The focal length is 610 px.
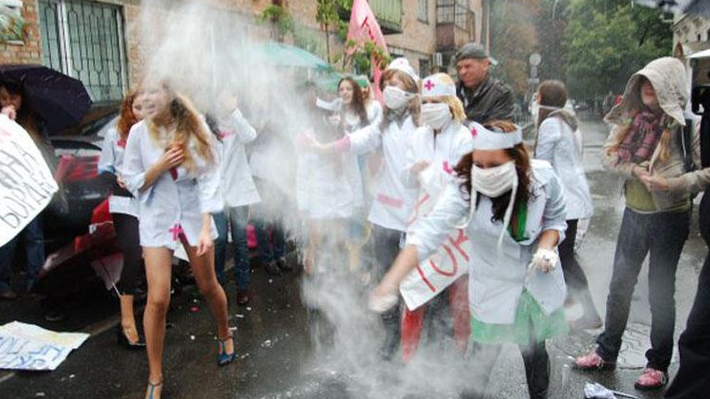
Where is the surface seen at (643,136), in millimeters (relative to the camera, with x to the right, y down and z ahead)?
(1726, -379, 3652)

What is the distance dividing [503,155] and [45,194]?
2.48m

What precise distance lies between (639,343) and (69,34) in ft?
25.6

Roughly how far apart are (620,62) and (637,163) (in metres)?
33.9

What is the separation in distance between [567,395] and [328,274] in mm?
2669

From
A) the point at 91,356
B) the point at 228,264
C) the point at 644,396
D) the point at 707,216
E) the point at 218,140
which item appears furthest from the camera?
the point at 228,264

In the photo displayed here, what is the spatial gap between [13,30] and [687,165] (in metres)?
7.45

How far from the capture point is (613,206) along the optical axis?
9.66 meters

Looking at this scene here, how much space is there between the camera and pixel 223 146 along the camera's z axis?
5.20 m

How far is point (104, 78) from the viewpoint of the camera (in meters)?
8.84

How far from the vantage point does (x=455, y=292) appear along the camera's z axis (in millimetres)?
3840

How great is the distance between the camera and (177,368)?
4.02 metres

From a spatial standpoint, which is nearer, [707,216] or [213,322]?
[707,216]

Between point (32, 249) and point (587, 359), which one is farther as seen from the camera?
point (32, 249)

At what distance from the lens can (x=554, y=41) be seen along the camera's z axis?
5124 cm

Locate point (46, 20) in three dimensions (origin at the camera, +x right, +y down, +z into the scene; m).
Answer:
(-4.03, -2.34, 8.00)

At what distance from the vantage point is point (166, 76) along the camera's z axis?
12.1ft

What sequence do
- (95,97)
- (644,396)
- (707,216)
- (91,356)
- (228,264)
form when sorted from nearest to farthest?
(707,216) → (644,396) → (91,356) → (228,264) → (95,97)

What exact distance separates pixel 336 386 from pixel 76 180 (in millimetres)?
3359

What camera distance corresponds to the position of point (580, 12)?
146 feet

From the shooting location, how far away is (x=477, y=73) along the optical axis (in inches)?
159

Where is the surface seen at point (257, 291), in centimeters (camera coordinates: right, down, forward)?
(-90, 84, 560)

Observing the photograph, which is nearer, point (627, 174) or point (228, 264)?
point (627, 174)
